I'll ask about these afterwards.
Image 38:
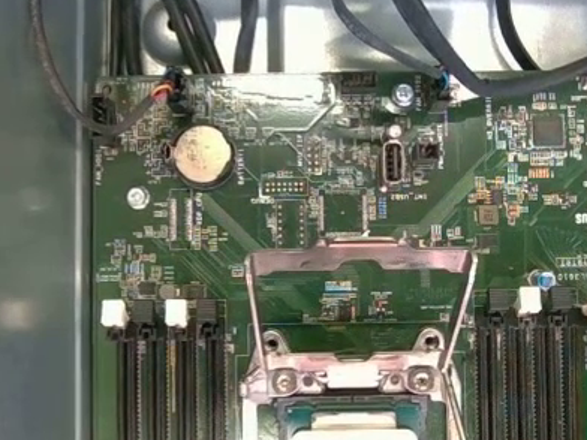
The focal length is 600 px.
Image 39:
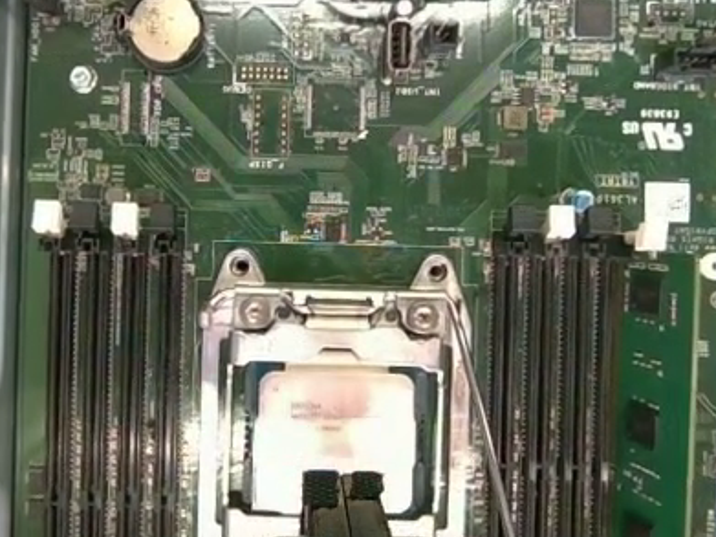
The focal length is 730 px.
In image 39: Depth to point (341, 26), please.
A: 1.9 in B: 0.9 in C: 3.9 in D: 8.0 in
D
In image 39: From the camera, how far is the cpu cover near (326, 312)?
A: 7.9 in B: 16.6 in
A
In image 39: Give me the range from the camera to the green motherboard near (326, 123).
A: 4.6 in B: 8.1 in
B
